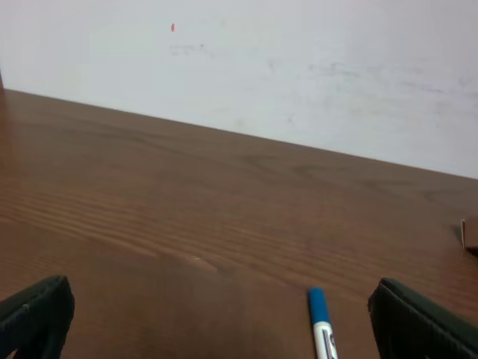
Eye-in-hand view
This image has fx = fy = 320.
Q1. Which of the image's two halves, right or left, should you print if you want the blue cap near 320,315 out of the print?
A1. left

Q2. To get the blue cap near 320,315 closer to the gripper, should someone slide it right or left in the camera image?
A2. left

